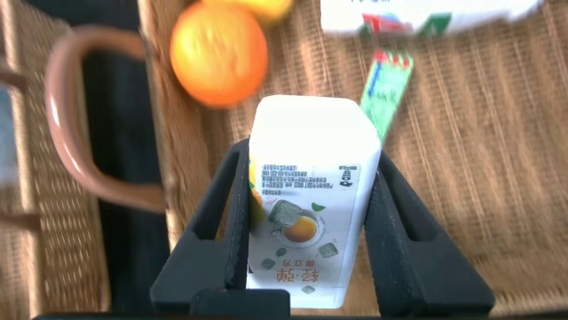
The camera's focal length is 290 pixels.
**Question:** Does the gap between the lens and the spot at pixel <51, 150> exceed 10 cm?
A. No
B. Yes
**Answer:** B. Yes

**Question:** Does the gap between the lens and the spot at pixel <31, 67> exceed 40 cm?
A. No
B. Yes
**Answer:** A. No

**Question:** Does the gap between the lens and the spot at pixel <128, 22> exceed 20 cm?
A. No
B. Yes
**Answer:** B. Yes

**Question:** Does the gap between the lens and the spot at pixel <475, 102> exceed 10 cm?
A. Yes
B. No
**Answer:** A. Yes

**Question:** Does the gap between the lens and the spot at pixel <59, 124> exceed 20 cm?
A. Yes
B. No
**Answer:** B. No

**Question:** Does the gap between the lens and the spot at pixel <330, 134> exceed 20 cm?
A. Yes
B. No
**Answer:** B. No

